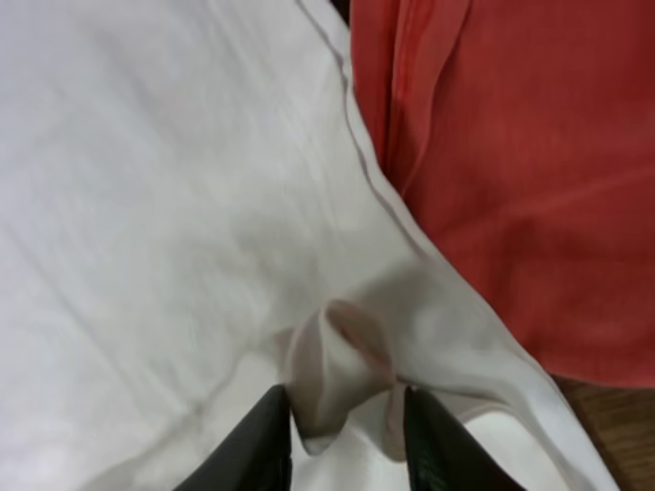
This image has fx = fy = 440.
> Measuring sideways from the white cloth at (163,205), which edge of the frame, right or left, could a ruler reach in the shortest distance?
Left
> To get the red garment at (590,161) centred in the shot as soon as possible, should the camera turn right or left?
Right
